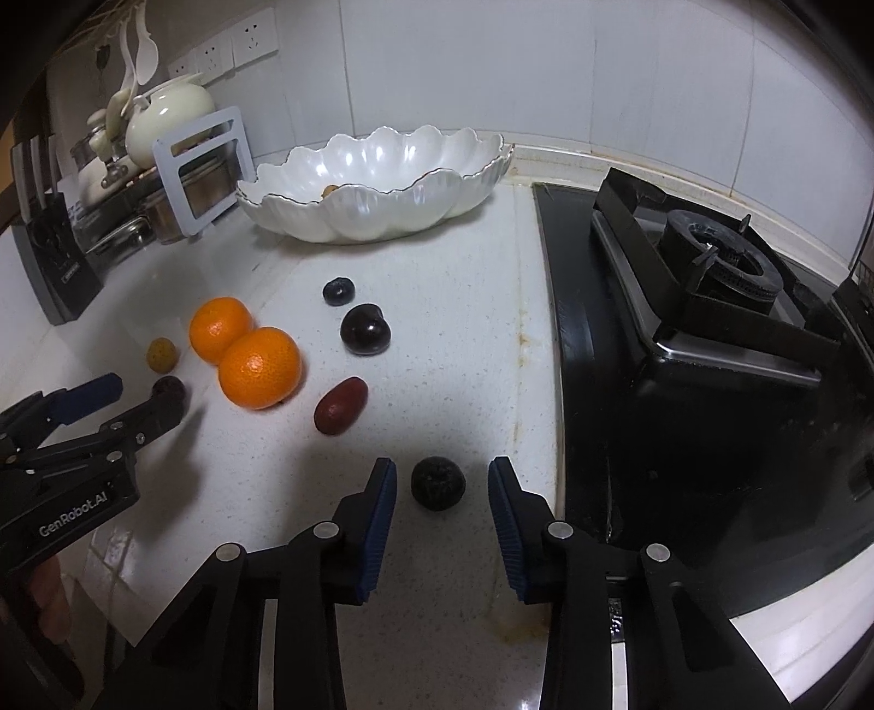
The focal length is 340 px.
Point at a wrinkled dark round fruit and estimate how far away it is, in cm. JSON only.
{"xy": [438, 484], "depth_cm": 12.5}
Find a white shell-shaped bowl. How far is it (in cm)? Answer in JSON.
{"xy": [411, 188], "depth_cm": 20.1}
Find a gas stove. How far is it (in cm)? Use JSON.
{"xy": [717, 378], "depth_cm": 16.0}
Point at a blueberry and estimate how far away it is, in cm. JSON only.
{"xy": [338, 291], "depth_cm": 21.3}
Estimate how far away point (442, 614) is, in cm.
10.3
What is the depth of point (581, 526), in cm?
11.5
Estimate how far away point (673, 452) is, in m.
0.133
